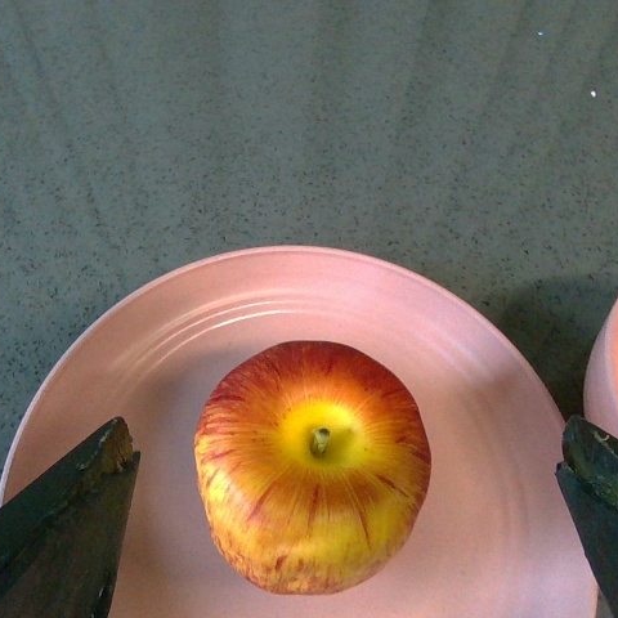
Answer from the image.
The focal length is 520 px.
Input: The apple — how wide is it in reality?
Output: 64 millimetres
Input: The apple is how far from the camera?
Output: 136 millimetres
